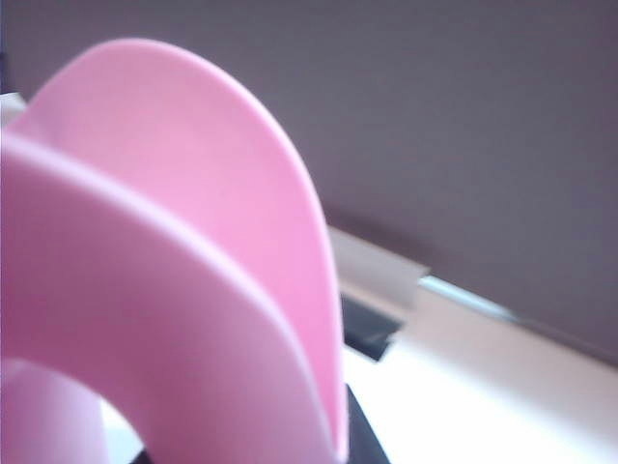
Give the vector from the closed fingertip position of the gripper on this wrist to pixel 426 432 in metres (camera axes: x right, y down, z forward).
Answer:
(0.105, 0.136, 0.283)

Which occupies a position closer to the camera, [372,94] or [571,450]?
[571,450]

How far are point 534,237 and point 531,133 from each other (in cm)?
10.4

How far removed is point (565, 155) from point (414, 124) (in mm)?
138

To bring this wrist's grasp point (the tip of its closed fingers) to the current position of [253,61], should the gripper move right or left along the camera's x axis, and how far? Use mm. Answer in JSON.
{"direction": "left", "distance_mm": 62}

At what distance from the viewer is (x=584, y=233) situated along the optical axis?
409 mm

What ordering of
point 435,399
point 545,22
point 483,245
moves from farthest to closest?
point 483,245
point 435,399
point 545,22

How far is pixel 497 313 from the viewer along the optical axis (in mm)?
509

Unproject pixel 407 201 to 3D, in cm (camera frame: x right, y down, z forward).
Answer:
(10.3, -3.2, 48.9)

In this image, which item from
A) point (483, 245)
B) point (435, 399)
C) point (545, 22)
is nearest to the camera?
point (545, 22)

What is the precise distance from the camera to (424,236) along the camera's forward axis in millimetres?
498

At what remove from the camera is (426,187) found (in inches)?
18.46

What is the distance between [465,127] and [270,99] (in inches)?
9.05

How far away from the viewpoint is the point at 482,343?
18.58 inches

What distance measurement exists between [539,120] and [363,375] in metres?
0.280

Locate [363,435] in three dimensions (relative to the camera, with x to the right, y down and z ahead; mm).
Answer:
(9, 36, 78)

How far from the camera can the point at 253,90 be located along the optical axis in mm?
533

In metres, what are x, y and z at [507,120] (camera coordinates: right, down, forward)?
(0.174, -0.099, 0.398)

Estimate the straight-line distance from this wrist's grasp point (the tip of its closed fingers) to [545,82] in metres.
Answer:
0.379

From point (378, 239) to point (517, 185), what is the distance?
171 millimetres

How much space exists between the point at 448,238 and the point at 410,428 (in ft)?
0.664

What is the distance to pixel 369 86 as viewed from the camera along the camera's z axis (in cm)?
45.2

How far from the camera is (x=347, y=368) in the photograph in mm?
426

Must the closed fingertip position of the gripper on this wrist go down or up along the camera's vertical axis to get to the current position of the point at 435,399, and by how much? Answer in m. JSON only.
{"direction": "down", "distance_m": 0.119}

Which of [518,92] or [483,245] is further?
[483,245]

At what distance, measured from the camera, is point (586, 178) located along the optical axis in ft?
1.266
